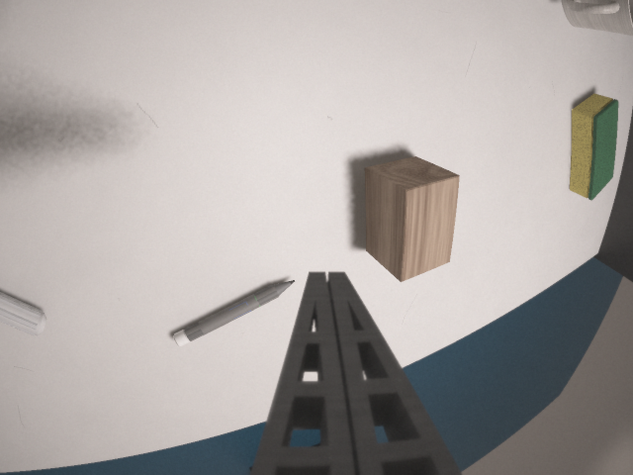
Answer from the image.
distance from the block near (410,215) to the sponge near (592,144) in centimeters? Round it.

29 centimeters

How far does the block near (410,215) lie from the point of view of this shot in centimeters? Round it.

21 centimeters

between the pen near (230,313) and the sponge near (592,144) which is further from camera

the sponge

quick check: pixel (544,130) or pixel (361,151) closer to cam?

pixel (361,151)

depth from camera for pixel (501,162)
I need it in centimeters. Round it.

30 centimeters

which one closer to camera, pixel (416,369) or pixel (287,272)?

pixel (287,272)

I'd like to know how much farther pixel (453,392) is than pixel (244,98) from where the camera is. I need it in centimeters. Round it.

198 centimeters

